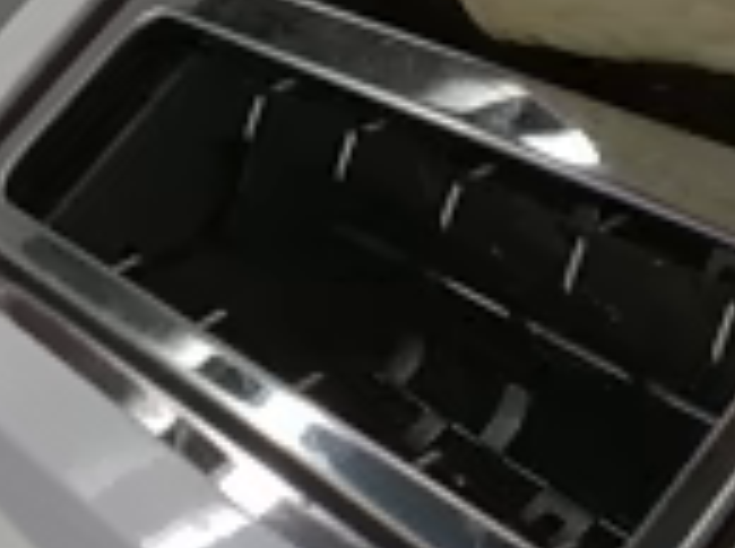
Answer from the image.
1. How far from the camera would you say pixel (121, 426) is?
21 cm
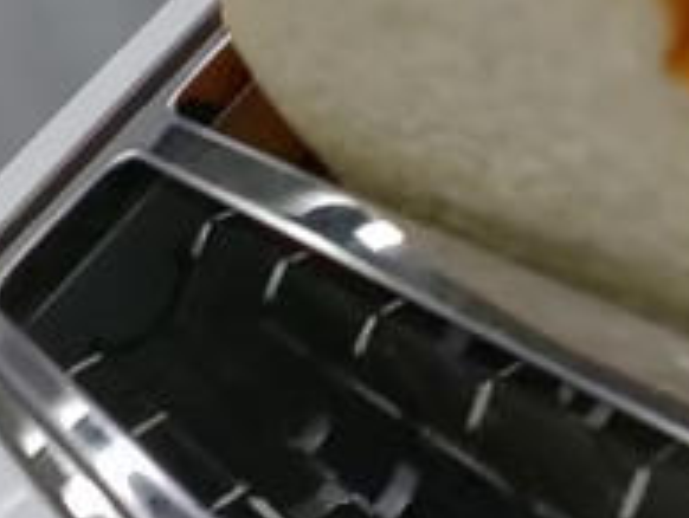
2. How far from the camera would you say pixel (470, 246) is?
15 cm
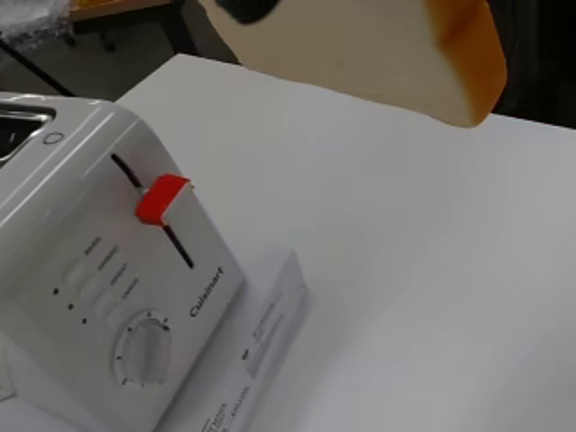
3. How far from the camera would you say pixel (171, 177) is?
34 cm
